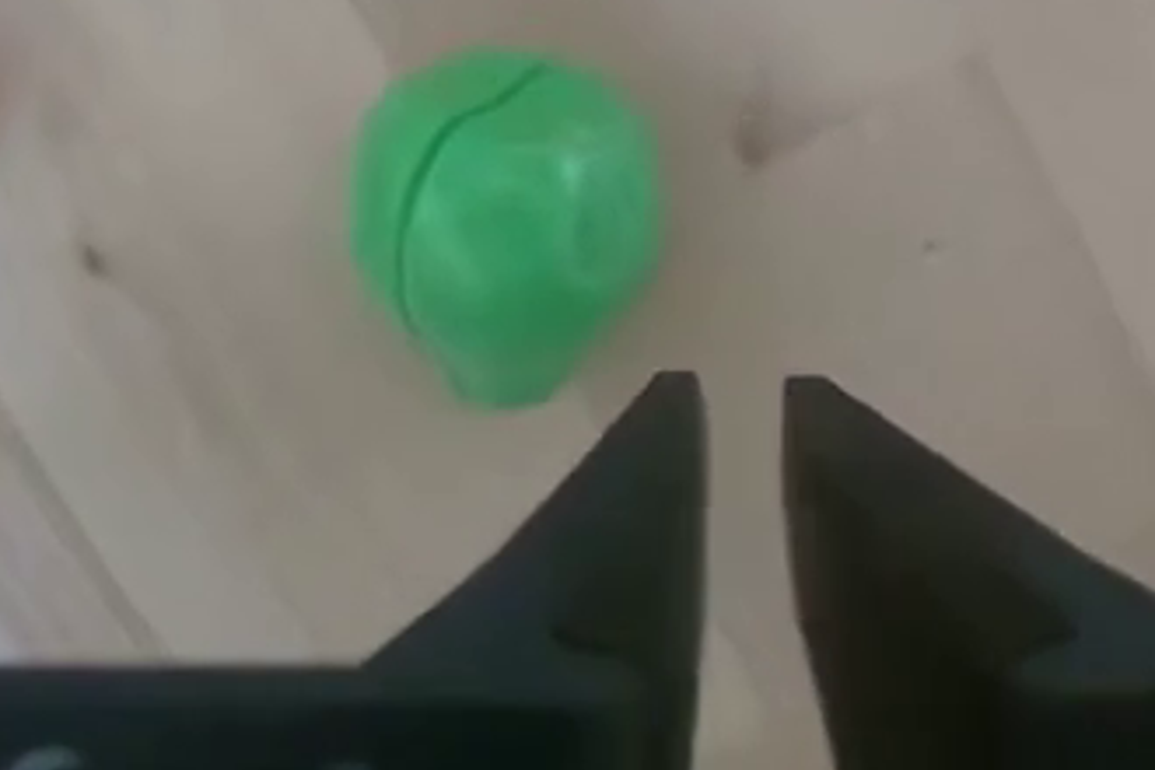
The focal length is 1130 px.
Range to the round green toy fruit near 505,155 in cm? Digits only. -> 16.5
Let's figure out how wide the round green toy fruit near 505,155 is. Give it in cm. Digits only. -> 4.8
